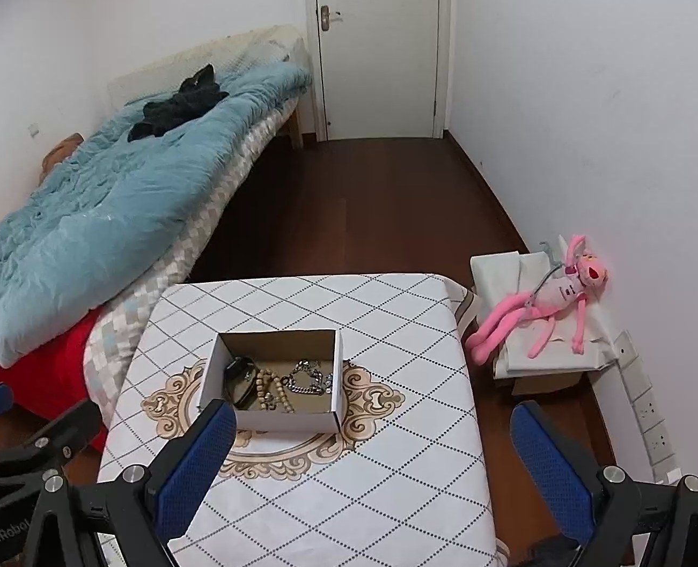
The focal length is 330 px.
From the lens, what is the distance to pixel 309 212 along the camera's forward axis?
1597mm

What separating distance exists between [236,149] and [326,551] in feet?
3.884

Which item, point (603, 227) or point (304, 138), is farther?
point (304, 138)

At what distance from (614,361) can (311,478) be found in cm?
79.5

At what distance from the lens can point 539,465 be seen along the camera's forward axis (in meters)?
0.076

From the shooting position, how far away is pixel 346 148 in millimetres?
2176

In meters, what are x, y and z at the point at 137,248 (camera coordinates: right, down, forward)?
(-0.445, -0.082, 0.591)

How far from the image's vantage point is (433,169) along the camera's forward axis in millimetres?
1880

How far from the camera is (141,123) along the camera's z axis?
124.8 cm

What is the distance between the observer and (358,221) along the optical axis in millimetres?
1514

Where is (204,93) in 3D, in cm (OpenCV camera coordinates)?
(-73.3, -95.4, 134.0)

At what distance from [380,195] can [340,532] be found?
1575 millimetres

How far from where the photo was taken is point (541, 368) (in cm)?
68.7

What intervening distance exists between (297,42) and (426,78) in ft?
2.960

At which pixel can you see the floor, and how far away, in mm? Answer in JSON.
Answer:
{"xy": [375, 201], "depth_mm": 1636}

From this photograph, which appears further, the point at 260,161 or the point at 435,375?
the point at 260,161

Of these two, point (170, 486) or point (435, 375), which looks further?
point (435, 375)

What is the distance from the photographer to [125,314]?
55.1 centimetres

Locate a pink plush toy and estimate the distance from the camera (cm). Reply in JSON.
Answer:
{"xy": [547, 293], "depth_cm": 78.8}
